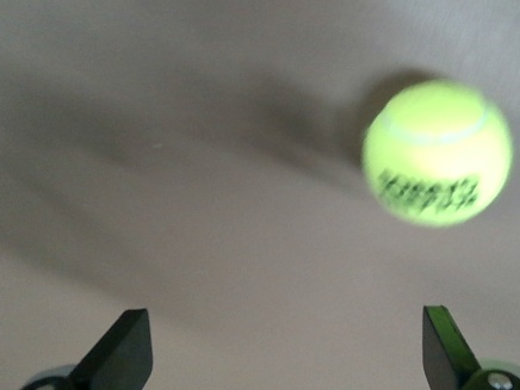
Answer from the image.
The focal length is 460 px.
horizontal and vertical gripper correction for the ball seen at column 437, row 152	right by 0.060 m / up by 0.055 m
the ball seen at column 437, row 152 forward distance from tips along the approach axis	0.032 m
